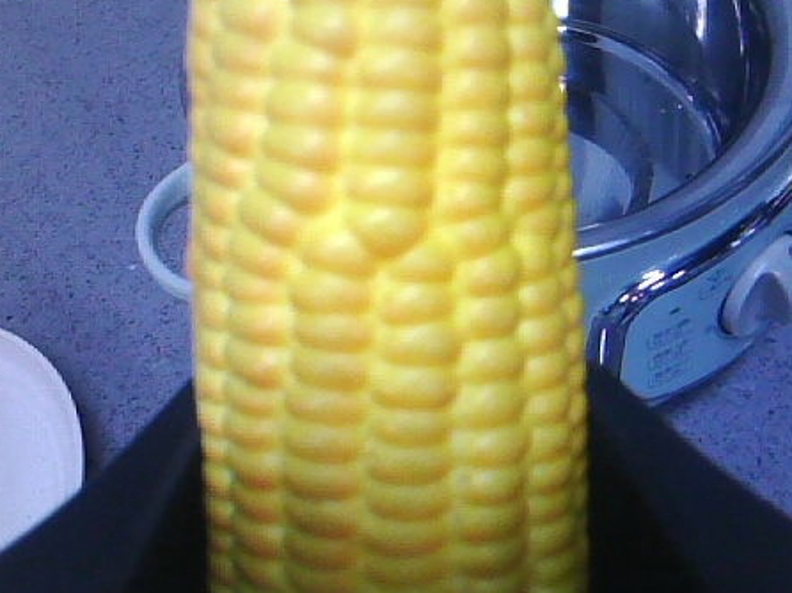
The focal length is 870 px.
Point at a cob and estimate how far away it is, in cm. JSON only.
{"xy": [388, 339], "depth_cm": 8.7}
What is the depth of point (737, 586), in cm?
6.8
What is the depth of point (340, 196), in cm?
8.6
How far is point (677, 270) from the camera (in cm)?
27.5
